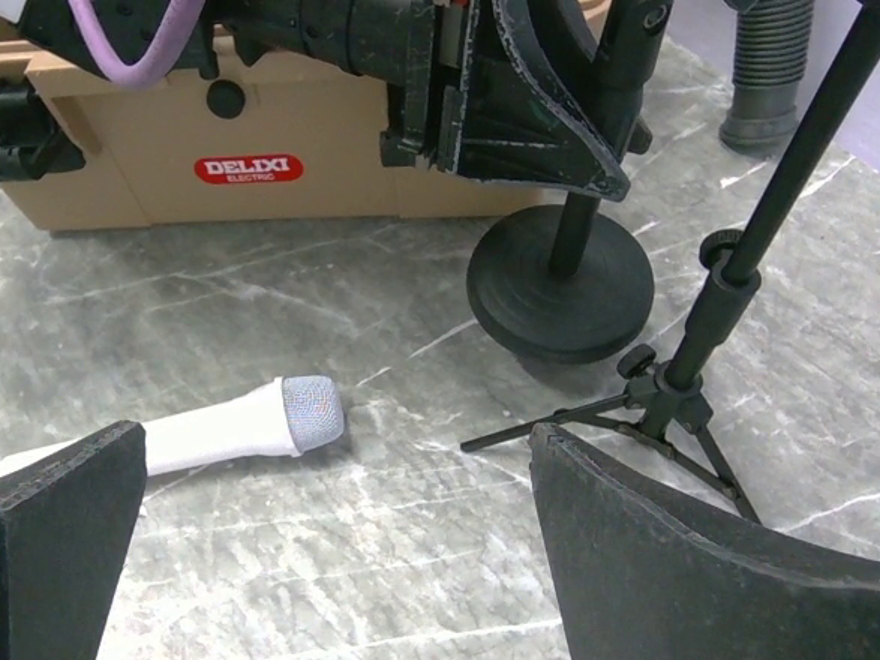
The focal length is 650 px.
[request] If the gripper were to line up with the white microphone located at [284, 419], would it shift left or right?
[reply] left
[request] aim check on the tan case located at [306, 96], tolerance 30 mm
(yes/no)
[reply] no
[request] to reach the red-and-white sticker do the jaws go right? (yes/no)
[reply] no
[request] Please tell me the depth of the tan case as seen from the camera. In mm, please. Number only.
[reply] 396
